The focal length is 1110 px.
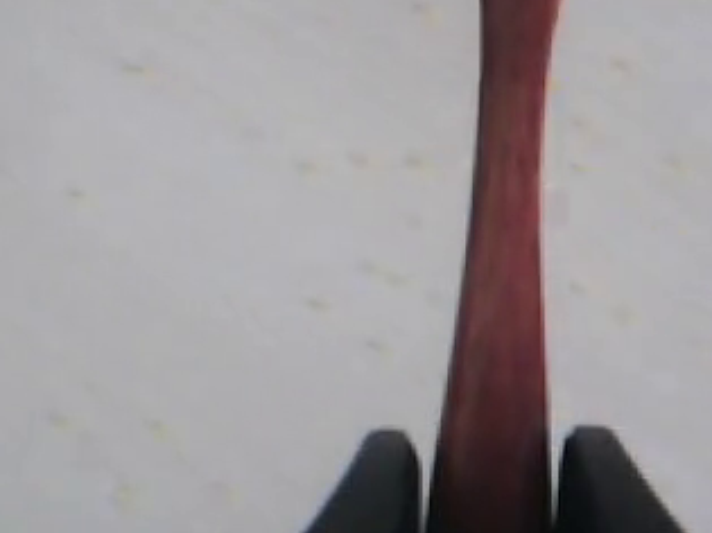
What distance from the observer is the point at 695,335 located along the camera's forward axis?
188 millimetres

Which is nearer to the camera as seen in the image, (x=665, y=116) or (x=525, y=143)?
(x=525, y=143)

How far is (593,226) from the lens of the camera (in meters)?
0.191

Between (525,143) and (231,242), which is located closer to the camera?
(525,143)

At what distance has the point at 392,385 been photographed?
19.1cm

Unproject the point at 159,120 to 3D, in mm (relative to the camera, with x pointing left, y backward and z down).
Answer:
(34, -197, -25)

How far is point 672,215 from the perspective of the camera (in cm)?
19.0

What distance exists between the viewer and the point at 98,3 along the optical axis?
20.0 centimetres

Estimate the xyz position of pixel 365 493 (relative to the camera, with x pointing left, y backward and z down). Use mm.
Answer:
(-1, -101, 20)

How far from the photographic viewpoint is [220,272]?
19.4 cm

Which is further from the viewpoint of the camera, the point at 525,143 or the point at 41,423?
the point at 41,423

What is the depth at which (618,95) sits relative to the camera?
0.193m

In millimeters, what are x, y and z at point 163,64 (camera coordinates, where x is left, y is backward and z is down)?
(33, -198, -35)

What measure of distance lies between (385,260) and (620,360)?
1.73 inches

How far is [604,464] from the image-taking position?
0.349 ft

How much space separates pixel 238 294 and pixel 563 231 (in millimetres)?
57

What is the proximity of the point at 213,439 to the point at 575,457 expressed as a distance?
3.80 inches

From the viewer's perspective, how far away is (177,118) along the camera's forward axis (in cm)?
19.7

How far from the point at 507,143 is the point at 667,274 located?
3.74 inches

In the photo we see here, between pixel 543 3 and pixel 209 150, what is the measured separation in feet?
0.323

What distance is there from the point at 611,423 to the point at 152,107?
9.6cm
